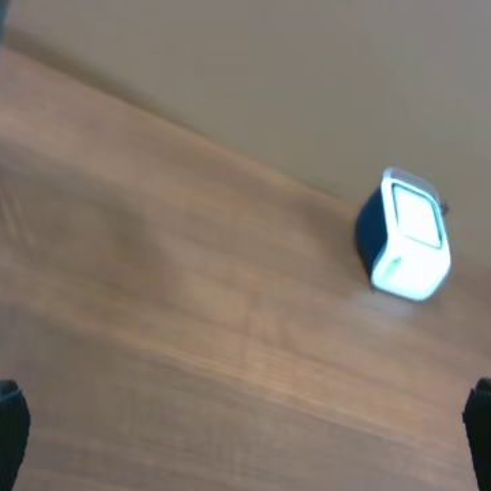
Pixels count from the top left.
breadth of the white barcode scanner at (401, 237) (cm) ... 10.4
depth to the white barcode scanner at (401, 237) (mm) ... 484
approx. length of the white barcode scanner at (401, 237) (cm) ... 16.4
